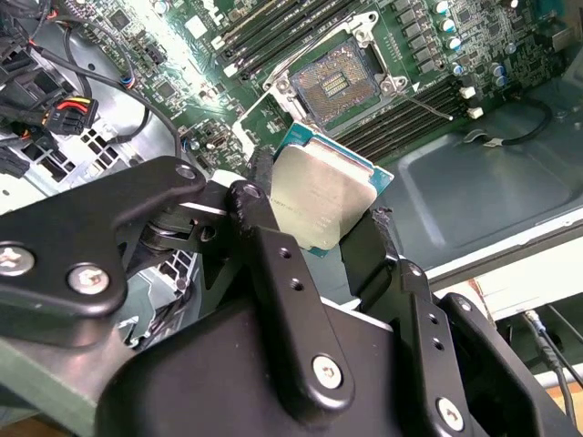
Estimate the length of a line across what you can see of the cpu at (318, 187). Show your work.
Real span ≈ 4.4 cm
Opposite edges: (276, 151), (357, 220)
Span in pixels = √((357 − 276)² + (220 − 151)²) = 106 px
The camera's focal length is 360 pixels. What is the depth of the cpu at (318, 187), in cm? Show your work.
Distance from the camera = focal length × real span / span in pixels = 360 × 4.4 / 106 = 14.9 cm
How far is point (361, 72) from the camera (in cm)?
28.7
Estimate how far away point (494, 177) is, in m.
0.258
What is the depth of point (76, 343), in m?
0.058
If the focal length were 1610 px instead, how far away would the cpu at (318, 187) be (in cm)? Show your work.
Distance from the camera = focal length × real span / span in pixels = 1610 × 4.4 / 106 = 66.8 cm
